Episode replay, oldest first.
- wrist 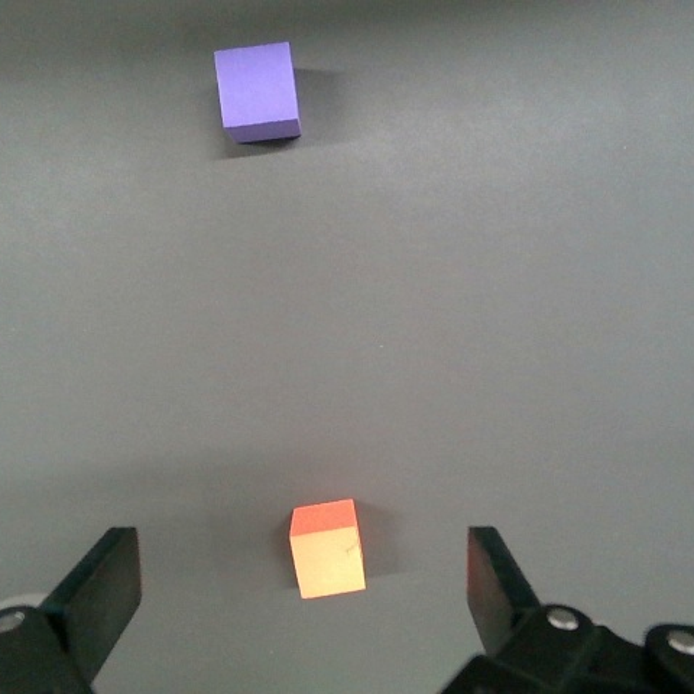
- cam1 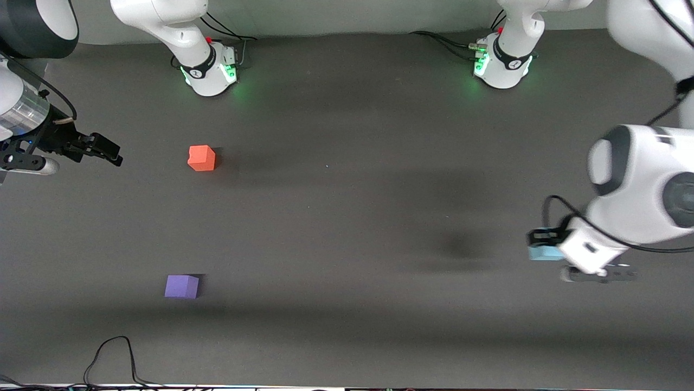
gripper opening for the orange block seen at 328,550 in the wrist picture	6.4 centimetres
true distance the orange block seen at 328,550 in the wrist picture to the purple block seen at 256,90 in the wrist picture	40.0 centimetres
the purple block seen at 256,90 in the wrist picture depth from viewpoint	45.2 centimetres
